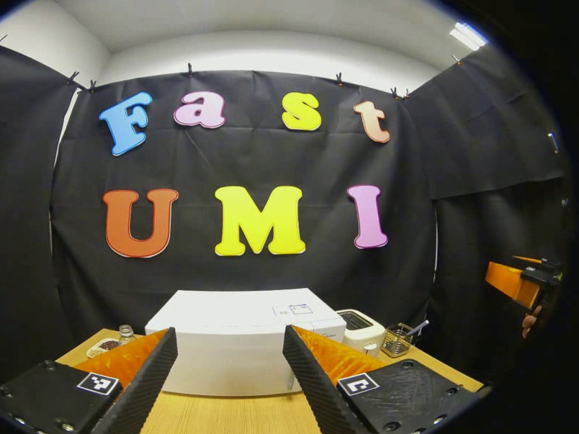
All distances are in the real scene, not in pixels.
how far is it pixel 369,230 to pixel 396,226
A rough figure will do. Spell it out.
Fifteen centimetres.
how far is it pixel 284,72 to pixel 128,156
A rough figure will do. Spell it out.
Ninety-three centimetres.
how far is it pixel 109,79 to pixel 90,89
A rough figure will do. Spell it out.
Thirteen centimetres.
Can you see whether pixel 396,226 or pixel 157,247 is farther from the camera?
Pixel 396,226.
